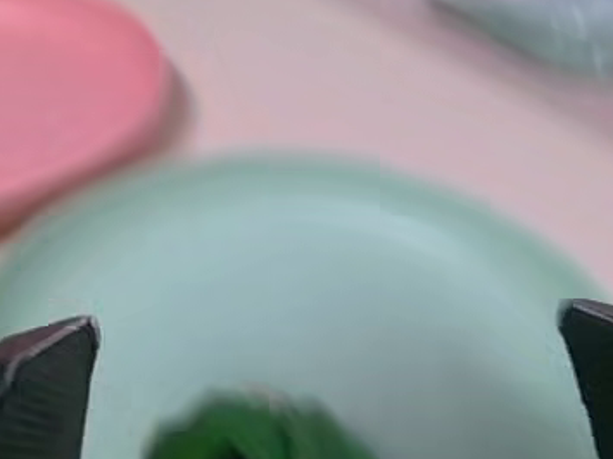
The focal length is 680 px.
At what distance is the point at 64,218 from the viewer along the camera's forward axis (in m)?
0.216

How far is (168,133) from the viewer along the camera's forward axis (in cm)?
29.2

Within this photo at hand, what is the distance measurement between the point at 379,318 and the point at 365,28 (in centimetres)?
24.4

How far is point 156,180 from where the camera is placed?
243mm

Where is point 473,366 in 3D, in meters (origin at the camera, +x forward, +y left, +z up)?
(0.213, -0.052, -0.043)

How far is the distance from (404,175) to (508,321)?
2.67 inches

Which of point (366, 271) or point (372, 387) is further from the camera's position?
point (366, 271)

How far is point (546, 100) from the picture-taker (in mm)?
376

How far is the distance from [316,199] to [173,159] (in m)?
0.063

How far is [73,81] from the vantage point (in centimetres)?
31.3

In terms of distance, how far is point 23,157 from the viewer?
0.866ft

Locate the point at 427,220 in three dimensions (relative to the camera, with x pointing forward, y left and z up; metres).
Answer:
(0.255, -0.044, 0.003)

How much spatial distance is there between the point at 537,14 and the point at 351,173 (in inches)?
8.94

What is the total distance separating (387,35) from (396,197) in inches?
7.41

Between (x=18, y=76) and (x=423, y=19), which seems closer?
(x=18, y=76)

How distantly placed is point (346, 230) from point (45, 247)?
106mm

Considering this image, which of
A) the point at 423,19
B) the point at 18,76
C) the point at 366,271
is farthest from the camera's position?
the point at 423,19

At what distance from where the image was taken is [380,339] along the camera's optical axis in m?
0.218

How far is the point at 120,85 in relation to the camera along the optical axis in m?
0.310

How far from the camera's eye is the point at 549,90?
38.7 centimetres

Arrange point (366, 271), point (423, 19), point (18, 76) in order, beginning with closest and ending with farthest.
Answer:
point (366, 271) → point (18, 76) → point (423, 19)

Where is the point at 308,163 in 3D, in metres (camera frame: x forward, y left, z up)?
(0.263, 0.000, 0.025)
